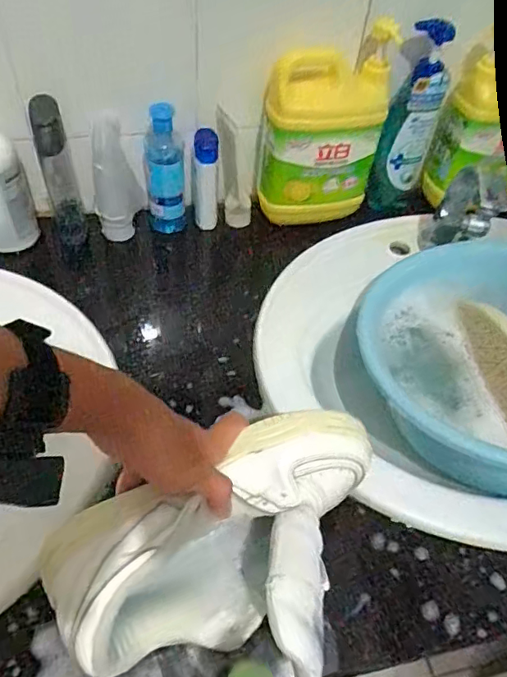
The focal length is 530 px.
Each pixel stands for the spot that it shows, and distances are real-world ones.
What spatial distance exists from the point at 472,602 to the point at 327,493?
0.542 feet

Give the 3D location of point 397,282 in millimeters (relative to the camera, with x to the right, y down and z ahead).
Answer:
(176, -69, 649)

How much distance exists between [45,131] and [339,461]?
462 mm

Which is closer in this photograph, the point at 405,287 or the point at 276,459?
the point at 276,459

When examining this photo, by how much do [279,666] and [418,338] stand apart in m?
0.364

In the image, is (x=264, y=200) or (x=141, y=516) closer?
(x=141, y=516)

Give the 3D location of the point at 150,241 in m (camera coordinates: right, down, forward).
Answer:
(-0.136, -0.129, 0.702)

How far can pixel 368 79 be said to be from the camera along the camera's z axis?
604 mm

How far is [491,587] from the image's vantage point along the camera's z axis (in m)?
0.460

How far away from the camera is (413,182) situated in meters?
0.748

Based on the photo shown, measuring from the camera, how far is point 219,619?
40.2 centimetres

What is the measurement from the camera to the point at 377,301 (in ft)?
2.087

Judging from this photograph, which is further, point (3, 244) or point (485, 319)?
point (3, 244)

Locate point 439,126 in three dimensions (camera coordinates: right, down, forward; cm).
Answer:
(24.4, -27.7, 69.6)

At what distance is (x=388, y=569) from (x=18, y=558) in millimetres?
318

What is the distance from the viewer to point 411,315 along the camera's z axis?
25.00 inches

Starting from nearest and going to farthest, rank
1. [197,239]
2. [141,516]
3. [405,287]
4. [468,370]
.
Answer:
1. [141,516]
2. [468,370]
3. [405,287]
4. [197,239]

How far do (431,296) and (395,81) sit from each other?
26.1 centimetres

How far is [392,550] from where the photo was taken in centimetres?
47.4

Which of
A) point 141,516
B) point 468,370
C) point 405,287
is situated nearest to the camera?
point 141,516

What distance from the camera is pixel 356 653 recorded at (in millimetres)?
427

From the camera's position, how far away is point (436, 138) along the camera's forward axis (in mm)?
706

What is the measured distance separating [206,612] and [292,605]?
3.90 inches
